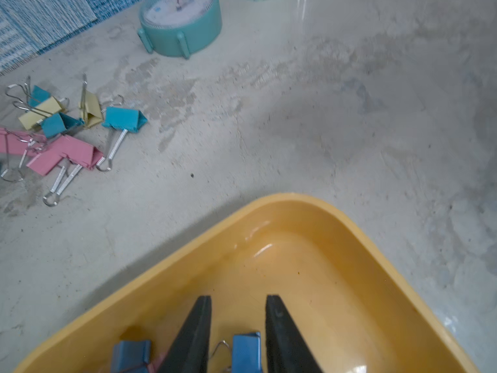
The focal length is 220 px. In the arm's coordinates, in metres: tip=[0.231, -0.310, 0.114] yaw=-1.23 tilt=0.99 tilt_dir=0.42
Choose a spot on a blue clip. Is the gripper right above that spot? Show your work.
Blue clip: at (246, 356)
Where the gripper would land: (254, 309)
Offset right in the image ≈ -0.004 m
Offset up in the image ≈ -0.025 m
Image right, in the arm's axes = (cos(yaw), sin(yaw)) = (cos(-1.23), sin(-1.23)) = (0.334, -0.942)
Image up, in the arm's axes = (-sin(yaw), cos(yaw)) = (0.942, 0.334)
Move = offset right × image right + offset up × image up = -0.004 × (0.334, -0.942) + (-0.025) × (0.942, 0.334) = (-0.025, -0.005) m
Target = tip + move = (0.231, -0.310) + (-0.025, -0.005) = (0.206, -0.315) m
Length of the move = √((-0.025)² + (-0.005)²) = 0.025 m
Lined up (within 0.02 m)? 0.025 ≥ 0.02, so no
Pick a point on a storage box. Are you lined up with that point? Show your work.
Storage box: at (292, 197)
Where the gripper would land: (254, 309)
Offset right in the image ≈ 0.030 m
Offset up in the image ≈ 0.056 m
Image right, in the arm's axes = (cos(yaw), sin(yaw)) = (cos(-1.23), sin(-1.23)) = (0.334, -0.942)
Image up, in the arm's axes = (-sin(yaw), cos(yaw)) = (0.942, 0.334)
Move = offset right × image right + offset up × image up = 0.030 × (0.334, -0.942) + 0.056 × (0.942, 0.334) = (0.063, -0.010) m
Target = tip + move = (0.231, -0.310) + (0.063, -0.010) = (0.294, -0.320) m
Length of the move = √(0.063² + (-0.010)²) = 0.064 m
Lined up (within 0.02 m)? 0.064 ≥ 0.02, so no
